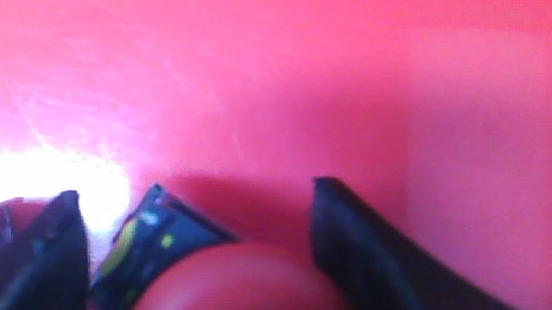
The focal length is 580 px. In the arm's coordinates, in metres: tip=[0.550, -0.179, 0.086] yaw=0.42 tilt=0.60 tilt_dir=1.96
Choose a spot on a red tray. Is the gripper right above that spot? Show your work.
Red tray: at (227, 14)
Spot straight below the gripper: (208, 230)
Gap right in the picture ≈ 0.010 m
Gap up in the picture ≈ 0.064 m
Picture right, in the arm's axes = (cos(yaw), sin(yaw)) = (cos(0.42), sin(0.42)) = (0.913, 0.408)
Picture up, in the arm's axes = (-sin(yaw), cos(yaw)) = (-0.408, 0.913)
Move = gap right × picture right + gap up × picture up = 0.010 × (0.913, 0.408) + 0.064 × (-0.408, 0.913) = (-0.017, 0.063) m
Target = tip + move = (0.550, -0.179) + (-0.017, 0.063) = (0.533, -0.116) m
Distance to move = √((-0.017)² + 0.063²) = 0.065 m
Lined up (within 0.02 m)? 0.065 ≥ 0.02, so no
